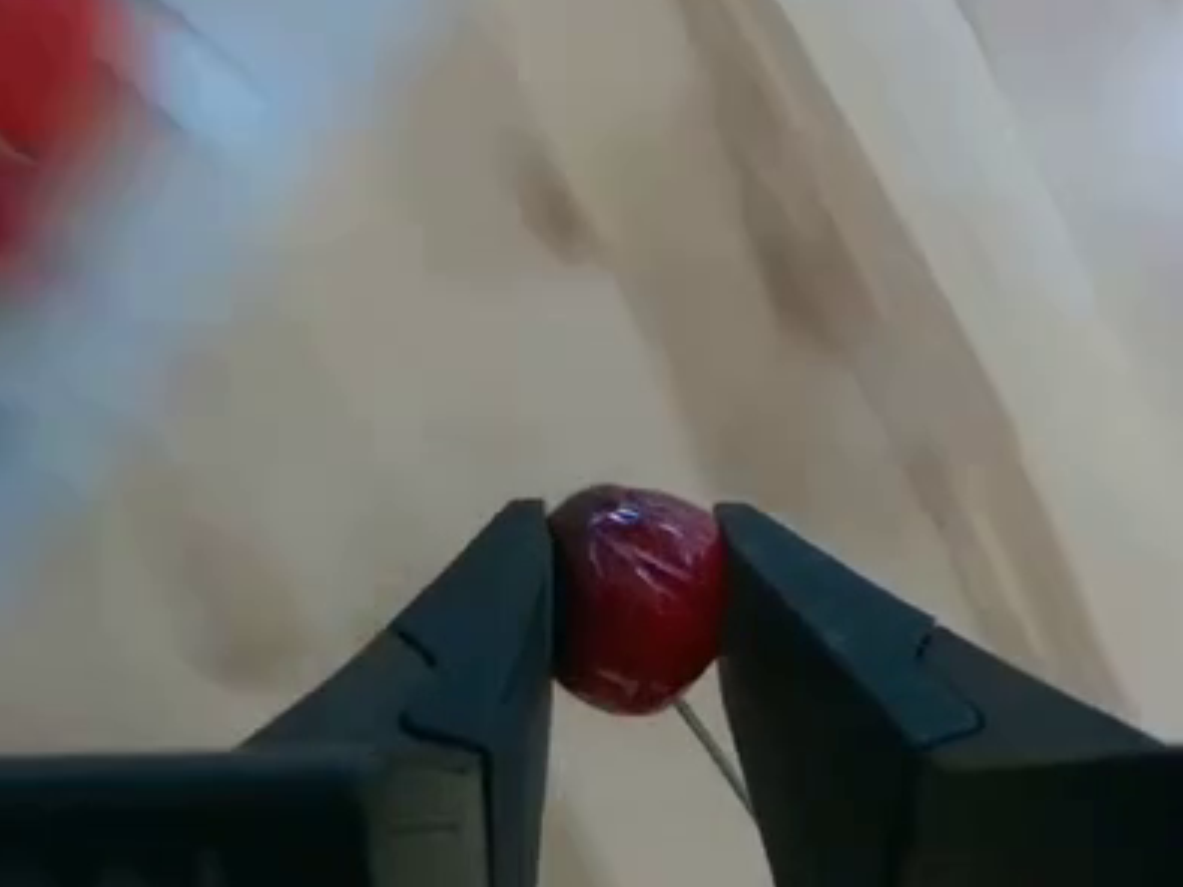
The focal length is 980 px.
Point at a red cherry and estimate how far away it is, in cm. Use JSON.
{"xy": [636, 540], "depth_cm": 9.2}
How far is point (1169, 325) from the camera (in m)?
0.202
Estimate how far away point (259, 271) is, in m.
0.170
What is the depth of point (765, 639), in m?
0.085
